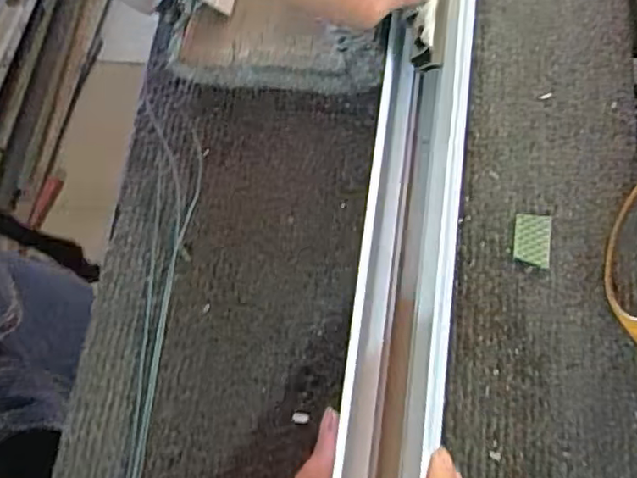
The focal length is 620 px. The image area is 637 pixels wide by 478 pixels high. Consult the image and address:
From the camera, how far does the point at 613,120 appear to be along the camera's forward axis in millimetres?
295

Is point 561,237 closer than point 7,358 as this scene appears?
Yes

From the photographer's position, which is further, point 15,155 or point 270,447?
point 15,155

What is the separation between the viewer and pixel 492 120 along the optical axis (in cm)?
30.3

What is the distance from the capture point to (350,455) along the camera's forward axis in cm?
23.2

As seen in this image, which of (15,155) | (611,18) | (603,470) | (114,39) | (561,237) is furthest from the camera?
(114,39)

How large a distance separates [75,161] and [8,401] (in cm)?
214.6

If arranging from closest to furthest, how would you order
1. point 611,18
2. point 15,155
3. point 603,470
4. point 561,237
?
point 603,470
point 561,237
point 611,18
point 15,155

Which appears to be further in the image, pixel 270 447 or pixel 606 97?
pixel 606 97

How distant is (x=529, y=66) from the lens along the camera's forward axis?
312 mm

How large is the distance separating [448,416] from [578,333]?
2.63 inches

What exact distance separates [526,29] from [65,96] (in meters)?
1.594

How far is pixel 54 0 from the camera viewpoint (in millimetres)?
1589

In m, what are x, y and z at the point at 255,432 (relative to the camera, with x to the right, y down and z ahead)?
(-0.027, 0.082, 0.261)

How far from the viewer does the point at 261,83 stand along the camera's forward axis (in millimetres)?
319

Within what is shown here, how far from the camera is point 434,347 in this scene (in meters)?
0.246

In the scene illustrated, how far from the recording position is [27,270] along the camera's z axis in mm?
444

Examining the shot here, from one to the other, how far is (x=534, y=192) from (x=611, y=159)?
4.1cm

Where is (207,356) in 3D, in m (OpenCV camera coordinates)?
(-0.049, 0.052, 0.275)

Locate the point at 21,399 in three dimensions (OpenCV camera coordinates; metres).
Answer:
(-0.157, 0.085, 0.334)

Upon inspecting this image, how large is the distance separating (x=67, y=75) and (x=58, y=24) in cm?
13.0

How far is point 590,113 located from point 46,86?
1.619 meters

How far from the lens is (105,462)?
264mm
